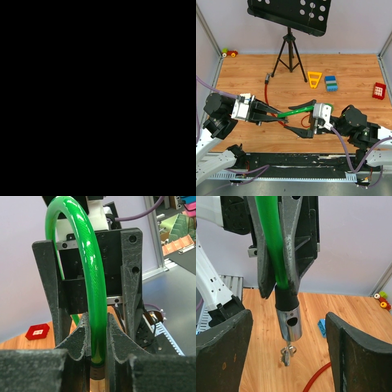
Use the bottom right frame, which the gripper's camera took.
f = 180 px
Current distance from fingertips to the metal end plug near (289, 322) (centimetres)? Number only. 1.0
